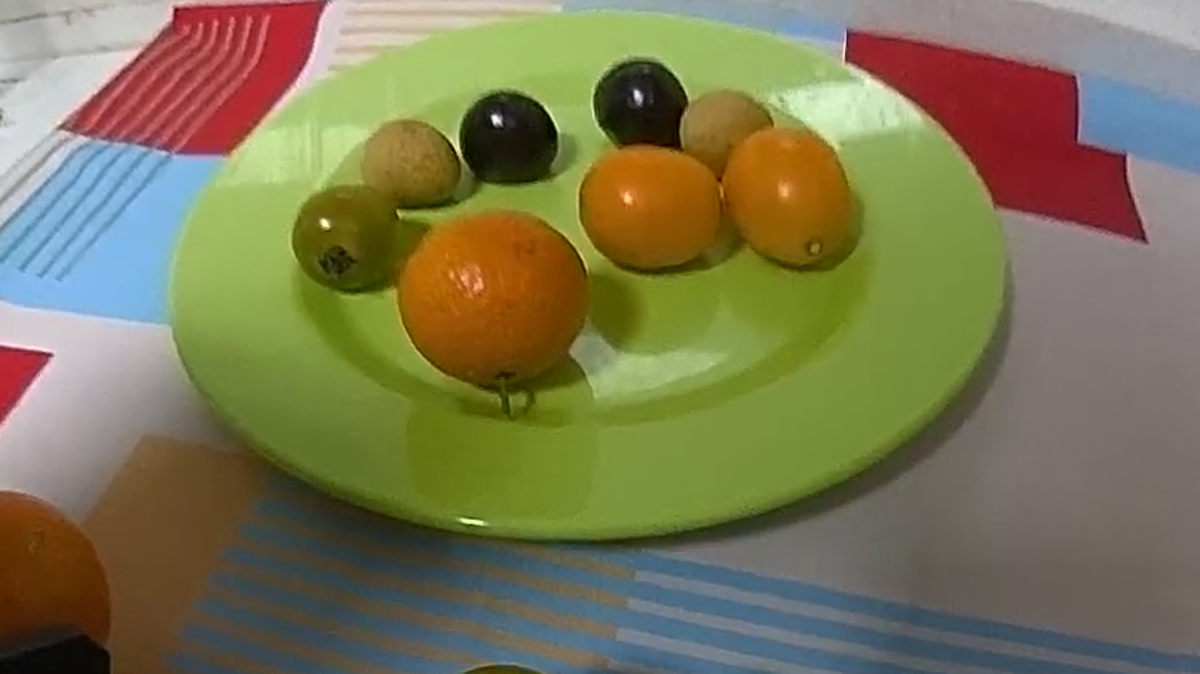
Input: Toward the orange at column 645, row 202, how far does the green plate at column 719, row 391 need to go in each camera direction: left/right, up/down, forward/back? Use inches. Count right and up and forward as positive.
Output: (-0.5, 1.8, 0.6)
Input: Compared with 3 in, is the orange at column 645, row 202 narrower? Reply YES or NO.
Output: YES
